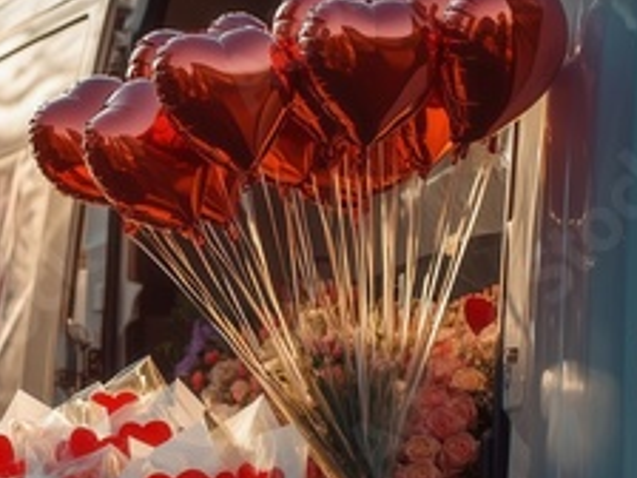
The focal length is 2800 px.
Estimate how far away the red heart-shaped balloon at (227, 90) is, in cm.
533.2
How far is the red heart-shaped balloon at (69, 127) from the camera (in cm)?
594.5
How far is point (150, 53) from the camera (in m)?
5.754
